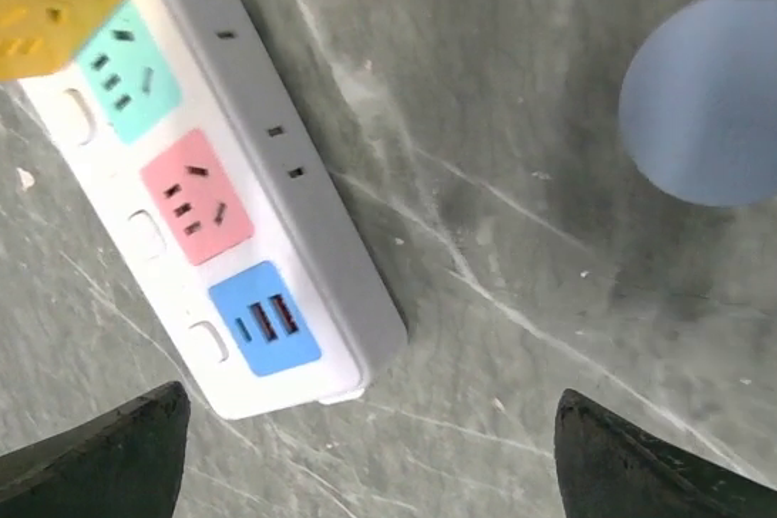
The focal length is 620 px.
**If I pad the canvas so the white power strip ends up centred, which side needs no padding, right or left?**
right

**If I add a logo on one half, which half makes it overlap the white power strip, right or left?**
left

